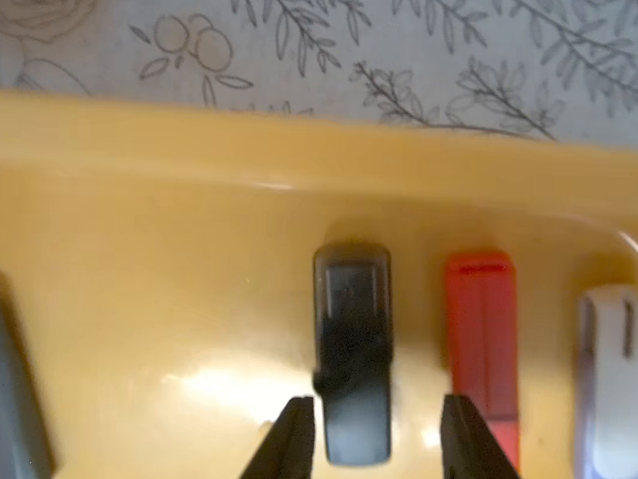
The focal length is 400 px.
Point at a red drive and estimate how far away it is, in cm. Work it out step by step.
Position in the image: (479, 275)
Opposite edges: (451, 362), (516, 360)
Apparent span = √((516 − 451)² + (362 − 360)²) = 65 px
True span ≈ 1.6 cm
Depth = focal length × true span / apparent span = 400 × 1.6 / 65 = 9.8 cm
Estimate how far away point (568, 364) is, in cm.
10.8
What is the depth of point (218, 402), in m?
0.111
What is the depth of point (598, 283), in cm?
10.4
